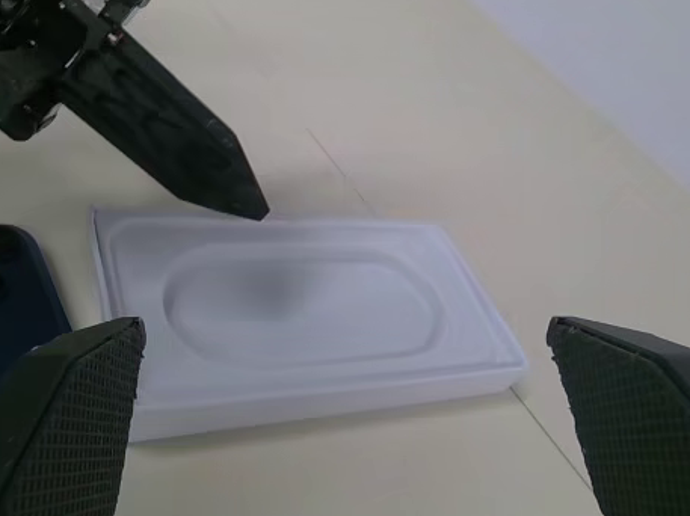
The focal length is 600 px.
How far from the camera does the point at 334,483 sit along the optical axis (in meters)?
0.189

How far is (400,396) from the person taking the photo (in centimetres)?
22.6

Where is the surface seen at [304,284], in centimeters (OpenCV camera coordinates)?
(-1.8, 1.1, 25.1)

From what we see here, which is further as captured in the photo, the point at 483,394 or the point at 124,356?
the point at 483,394

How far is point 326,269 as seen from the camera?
0.264 m

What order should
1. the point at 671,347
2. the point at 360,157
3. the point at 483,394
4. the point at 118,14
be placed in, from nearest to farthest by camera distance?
1. the point at 671,347
2. the point at 118,14
3. the point at 483,394
4. the point at 360,157

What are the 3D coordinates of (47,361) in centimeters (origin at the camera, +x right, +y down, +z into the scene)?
(-3.8, 1.3, 7.2)

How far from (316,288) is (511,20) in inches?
20.90

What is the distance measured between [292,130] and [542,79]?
14.00 inches

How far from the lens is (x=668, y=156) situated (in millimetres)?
582

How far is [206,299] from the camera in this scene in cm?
22.3

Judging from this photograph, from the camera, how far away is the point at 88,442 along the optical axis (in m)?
0.072

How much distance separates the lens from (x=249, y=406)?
0.195 metres

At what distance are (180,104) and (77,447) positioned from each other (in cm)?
13.9

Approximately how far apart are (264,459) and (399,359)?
7.5cm

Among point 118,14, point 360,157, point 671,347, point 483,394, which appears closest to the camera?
point 671,347

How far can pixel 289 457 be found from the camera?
0.189 metres

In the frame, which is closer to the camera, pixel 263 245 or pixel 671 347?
pixel 671 347

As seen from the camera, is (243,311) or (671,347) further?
(243,311)

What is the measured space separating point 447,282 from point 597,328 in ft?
0.651

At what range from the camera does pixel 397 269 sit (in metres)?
0.283

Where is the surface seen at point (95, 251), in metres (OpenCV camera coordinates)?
(-0.094, -0.003, 0.218)
